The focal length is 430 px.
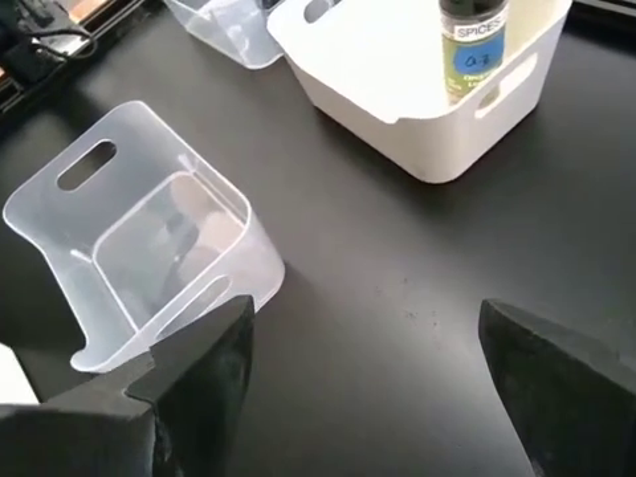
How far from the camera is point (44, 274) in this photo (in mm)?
418

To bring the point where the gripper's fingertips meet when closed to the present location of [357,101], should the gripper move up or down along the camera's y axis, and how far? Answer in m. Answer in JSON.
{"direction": "up", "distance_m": 0.119}

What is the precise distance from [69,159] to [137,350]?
0.20m

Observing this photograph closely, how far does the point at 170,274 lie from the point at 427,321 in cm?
21.6

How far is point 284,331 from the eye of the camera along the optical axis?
310 mm

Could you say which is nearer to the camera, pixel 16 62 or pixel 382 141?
pixel 382 141

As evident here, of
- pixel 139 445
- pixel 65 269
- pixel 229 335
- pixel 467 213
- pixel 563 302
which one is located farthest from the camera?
pixel 65 269

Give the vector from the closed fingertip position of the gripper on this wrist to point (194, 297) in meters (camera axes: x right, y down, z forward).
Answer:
(-0.086, 0.016, 0.148)

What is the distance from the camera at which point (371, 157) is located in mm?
365

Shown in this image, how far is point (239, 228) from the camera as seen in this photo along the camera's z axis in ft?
1.21

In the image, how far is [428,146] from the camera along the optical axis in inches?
11.26

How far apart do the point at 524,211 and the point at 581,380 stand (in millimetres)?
255

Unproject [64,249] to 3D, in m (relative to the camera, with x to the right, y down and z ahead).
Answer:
(-0.219, 0.010, 0.375)

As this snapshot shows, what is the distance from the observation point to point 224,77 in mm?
487

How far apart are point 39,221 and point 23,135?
0.904ft

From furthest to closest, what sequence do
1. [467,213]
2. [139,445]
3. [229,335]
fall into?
[467,213] > [229,335] > [139,445]

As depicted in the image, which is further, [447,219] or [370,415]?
[447,219]

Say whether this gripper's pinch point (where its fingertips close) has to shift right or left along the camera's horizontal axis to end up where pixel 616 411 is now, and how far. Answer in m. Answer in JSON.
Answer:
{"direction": "right", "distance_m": 0.031}

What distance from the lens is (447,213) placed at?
31.6cm

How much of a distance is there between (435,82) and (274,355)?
263 millimetres

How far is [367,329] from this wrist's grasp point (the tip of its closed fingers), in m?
0.19

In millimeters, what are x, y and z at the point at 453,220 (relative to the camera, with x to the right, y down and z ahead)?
(99, -13, 311)

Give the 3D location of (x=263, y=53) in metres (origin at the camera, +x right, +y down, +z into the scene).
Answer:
(-0.058, -0.195, 0.457)

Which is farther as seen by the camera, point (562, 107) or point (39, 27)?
point (39, 27)

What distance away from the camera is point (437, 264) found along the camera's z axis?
0.981 ft

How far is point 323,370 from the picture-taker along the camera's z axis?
0.943ft

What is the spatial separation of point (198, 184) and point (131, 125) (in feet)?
0.25
